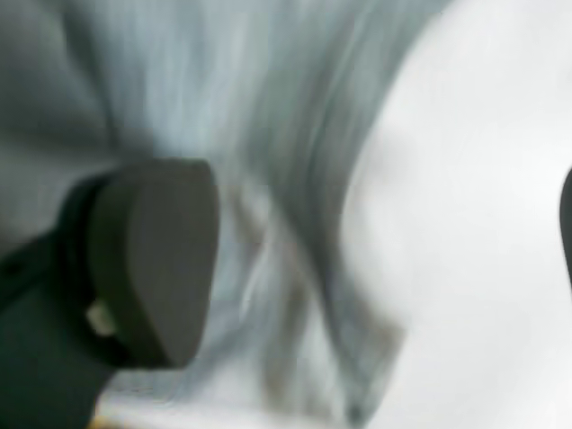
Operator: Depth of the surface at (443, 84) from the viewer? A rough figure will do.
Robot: Roughly 18 cm.
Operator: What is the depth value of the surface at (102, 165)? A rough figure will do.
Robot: Estimated at 20 cm.
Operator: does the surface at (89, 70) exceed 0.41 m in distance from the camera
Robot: No.
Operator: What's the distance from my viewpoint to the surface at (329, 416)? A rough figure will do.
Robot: Maybe 21 cm.
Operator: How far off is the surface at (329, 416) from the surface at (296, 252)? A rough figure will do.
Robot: Looks like 7 cm.
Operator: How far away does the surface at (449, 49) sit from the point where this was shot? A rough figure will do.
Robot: Close to 17 cm.
